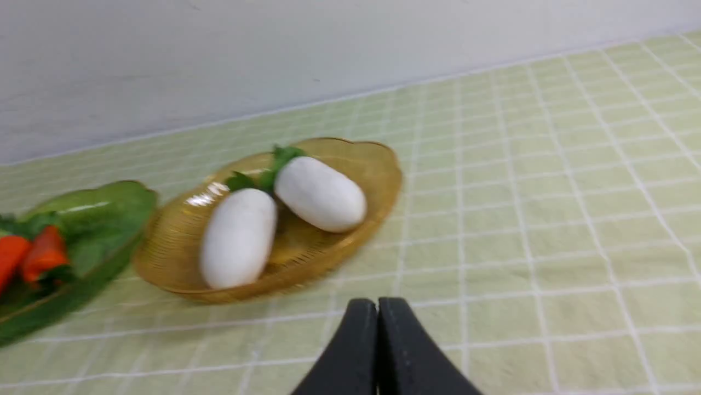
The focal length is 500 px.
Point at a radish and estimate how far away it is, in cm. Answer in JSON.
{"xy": [239, 233], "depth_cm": 41.0}
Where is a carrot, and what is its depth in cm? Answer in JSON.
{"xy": [15, 246], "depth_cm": 53.4}
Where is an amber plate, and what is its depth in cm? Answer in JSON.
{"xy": [181, 224], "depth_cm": 49.7}
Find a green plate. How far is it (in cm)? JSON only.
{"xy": [105, 213], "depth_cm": 58.2}
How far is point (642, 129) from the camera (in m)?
0.481
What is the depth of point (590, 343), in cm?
29.0
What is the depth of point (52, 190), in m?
0.759
